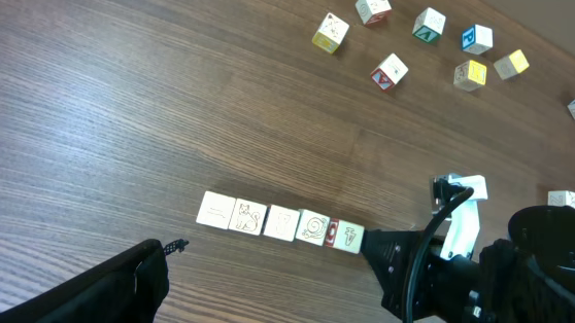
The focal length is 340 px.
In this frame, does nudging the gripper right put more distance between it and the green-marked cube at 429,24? no
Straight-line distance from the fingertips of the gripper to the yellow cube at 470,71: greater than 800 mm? no
